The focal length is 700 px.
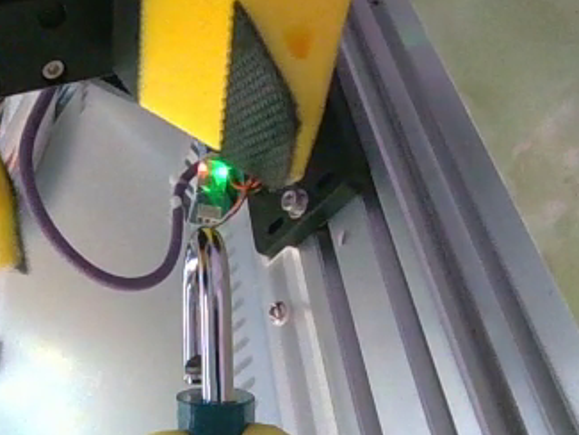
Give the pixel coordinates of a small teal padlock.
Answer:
[211,414]

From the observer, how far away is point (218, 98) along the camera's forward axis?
117mm

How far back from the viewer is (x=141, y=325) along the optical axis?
43.0 centimetres

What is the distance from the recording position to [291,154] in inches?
4.03

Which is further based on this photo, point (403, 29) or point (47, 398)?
point (47, 398)

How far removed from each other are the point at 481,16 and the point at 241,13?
206 mm

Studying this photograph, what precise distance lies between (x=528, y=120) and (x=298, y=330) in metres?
0.13

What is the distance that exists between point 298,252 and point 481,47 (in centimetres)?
11.9

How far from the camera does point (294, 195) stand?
31.9cm

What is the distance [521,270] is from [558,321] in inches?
0.90

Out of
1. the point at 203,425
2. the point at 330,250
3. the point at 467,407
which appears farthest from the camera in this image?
the point at 330,250

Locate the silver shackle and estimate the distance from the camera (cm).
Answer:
(203, 303), 9.4 cm

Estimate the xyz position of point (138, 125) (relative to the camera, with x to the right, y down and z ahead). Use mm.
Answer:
(-123, -75, 554)

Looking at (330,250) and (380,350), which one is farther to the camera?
(330,250)

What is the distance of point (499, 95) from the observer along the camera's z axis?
0.868 ft

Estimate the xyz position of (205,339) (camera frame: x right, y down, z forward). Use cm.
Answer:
(-1.1, 1.6, 9.1)

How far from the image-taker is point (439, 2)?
0.31 m

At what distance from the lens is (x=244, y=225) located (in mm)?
370

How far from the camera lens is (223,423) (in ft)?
0.29
